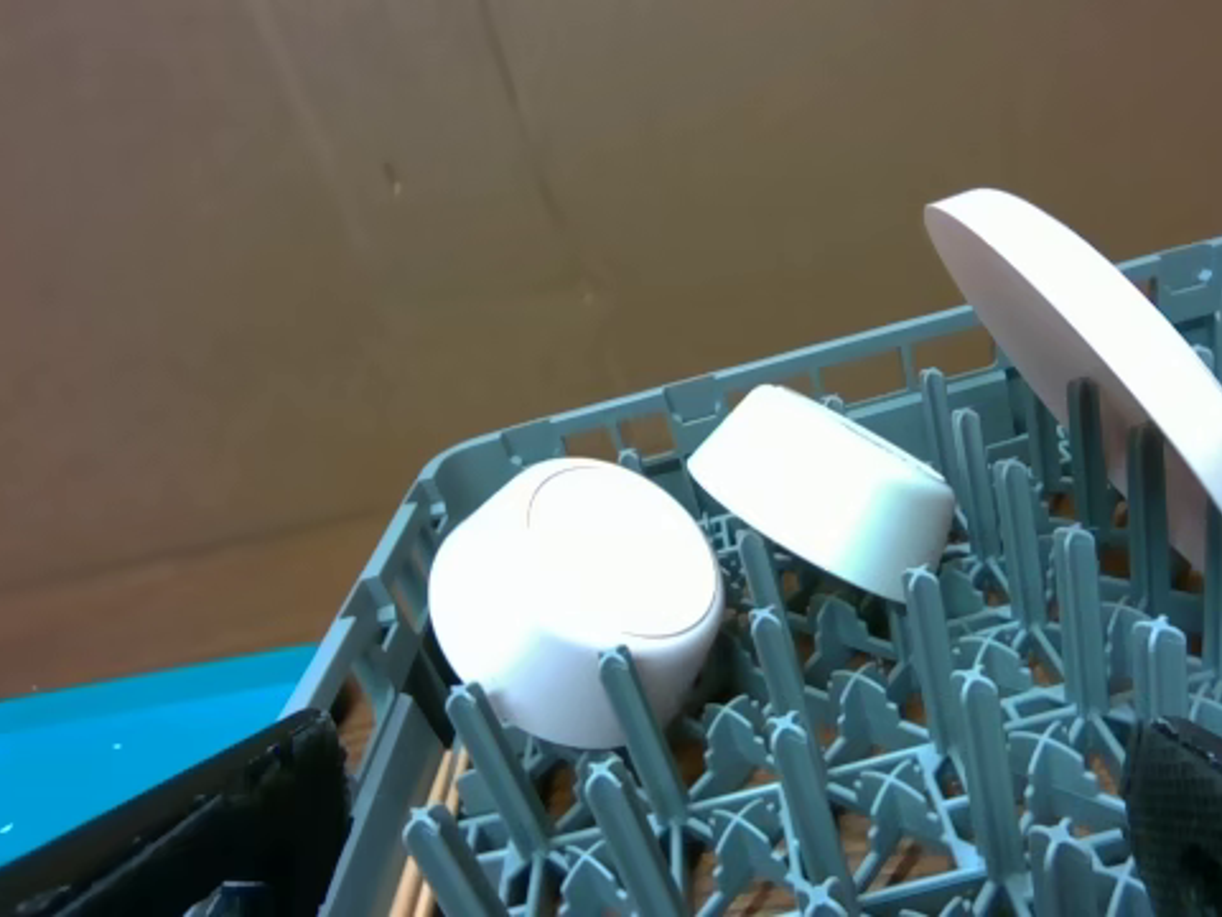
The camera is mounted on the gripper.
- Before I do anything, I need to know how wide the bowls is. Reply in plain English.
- About 4.3 inches, judging by the image.
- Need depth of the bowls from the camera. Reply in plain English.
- Approximately 11.4 inches.
